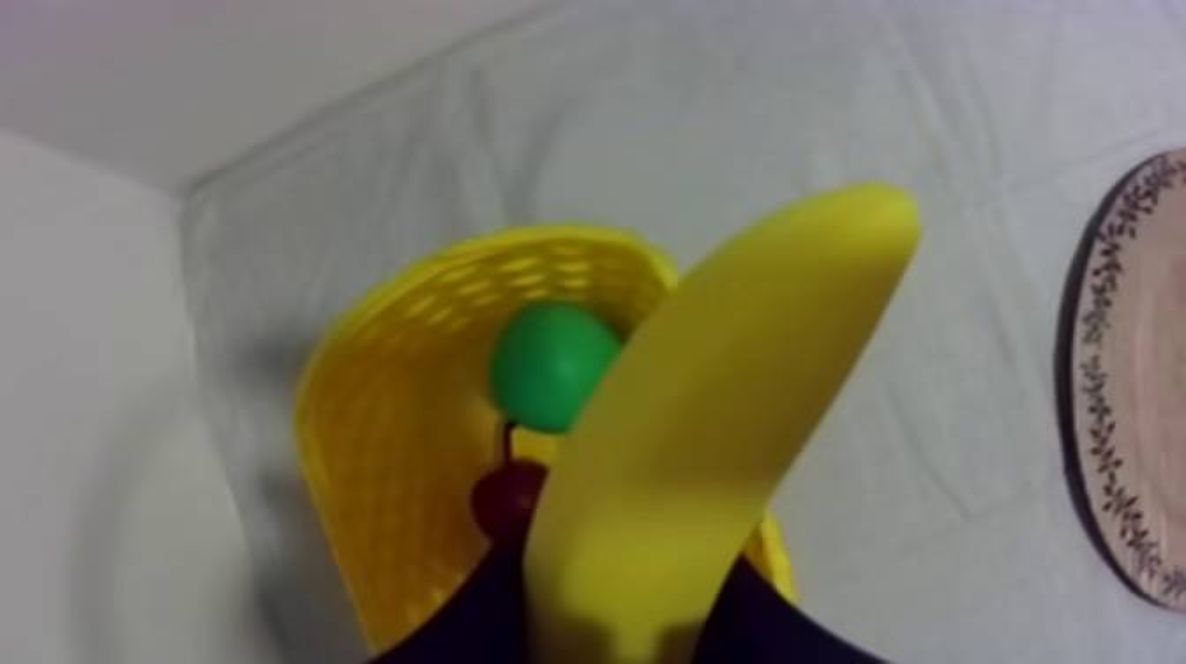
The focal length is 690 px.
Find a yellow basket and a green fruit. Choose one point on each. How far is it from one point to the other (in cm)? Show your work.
Yellow basket: at (397, 417), depth ≈ 33.6 cm
Green fruit: at (558, 347), depth ≈ 33.2 cm
Gap across the image ≈ 9.0 cm
Depth gap = 33.6 − 33.2 = 0.4 cm
Distance = √(gap across the image² + depth gap²) = √(9.0² + 0.4²) = 9.0 cm
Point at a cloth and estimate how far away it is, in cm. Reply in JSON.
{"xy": [657, 115], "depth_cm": 39.5}
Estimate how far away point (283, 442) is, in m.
0.42
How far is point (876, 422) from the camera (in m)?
0.36
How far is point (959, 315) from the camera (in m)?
0.35
